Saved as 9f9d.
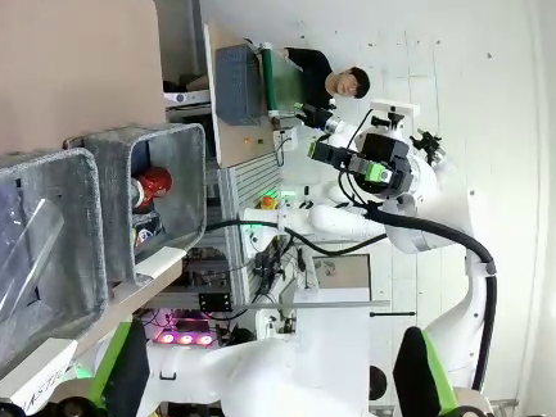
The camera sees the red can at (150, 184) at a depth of seventy-five centimetres.
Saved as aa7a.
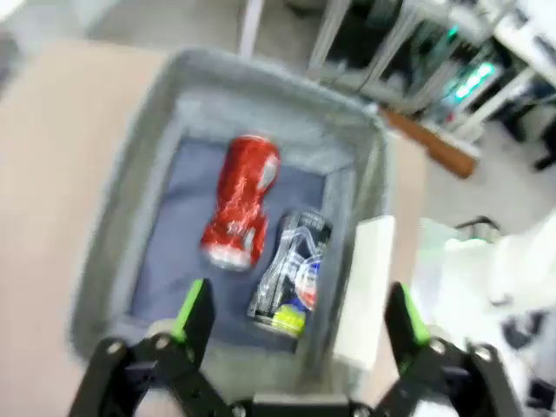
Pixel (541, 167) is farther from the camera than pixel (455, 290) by one hundred thirteen centimetres.
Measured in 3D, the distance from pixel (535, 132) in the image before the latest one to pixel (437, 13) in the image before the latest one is one hundred six centimetres.
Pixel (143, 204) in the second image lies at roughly twenty-eight centimetres from the camera.
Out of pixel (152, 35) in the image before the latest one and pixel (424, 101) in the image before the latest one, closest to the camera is pixel (152, 35) in the image before the latest one.
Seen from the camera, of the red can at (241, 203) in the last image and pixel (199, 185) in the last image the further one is pixel (199, 185) in the last image.
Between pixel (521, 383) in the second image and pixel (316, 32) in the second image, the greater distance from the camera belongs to pixel (316, 32) in the second image.
